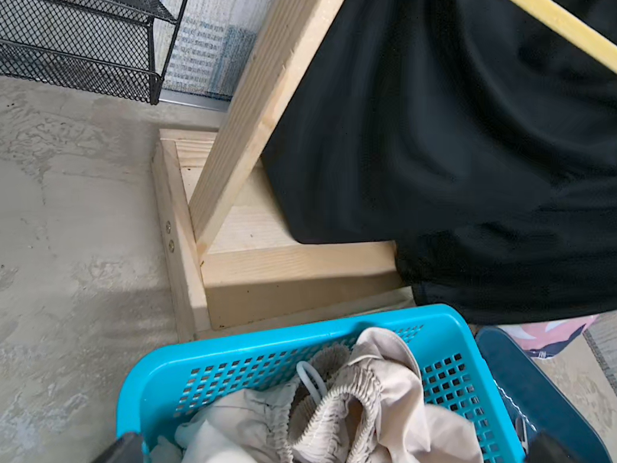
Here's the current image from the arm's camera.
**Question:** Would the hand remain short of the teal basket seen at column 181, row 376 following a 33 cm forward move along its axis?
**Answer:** Nope.

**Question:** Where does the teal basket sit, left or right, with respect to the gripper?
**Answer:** left

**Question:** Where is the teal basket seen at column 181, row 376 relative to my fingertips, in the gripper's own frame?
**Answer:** Left 11.5 cm / down 14.8 cm / forward 13.6 cm.

